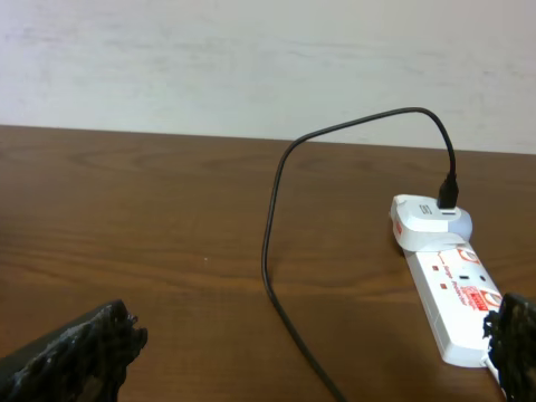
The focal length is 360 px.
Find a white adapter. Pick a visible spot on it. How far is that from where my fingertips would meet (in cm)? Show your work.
Where the fingertips would meet: at (305, 332), depth ≈ 9.5 cm
White adapter: at (459, 294), depth ≈ 29.5 cm
Forward = object depth - fingertip depth = 29.5 - 9.5 = 20.0 cm
Right of the fingertips ≈ 12.6 cm
Down from the fingertips ≈ 4.3 cm
Total distance = √(forward² + right² + down²) = √(20.0² + 12.6² + 4.3²) = 24.0 cm
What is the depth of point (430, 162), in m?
0.559
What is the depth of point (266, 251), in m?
0.351
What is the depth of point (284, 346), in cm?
27.1
